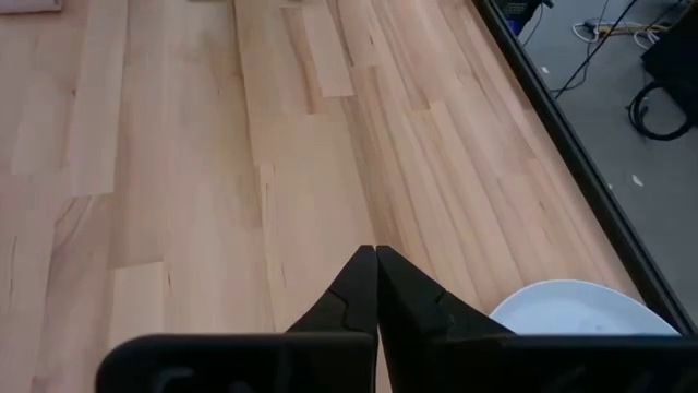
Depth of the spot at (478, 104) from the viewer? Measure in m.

0.486 metres

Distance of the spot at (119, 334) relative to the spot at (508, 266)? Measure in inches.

14.7 inches

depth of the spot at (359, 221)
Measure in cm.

37.6 centimetres

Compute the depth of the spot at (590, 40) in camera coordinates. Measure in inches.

80.8 inches

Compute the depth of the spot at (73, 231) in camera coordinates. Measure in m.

0.327 metres

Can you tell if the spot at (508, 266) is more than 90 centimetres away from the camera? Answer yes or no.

no

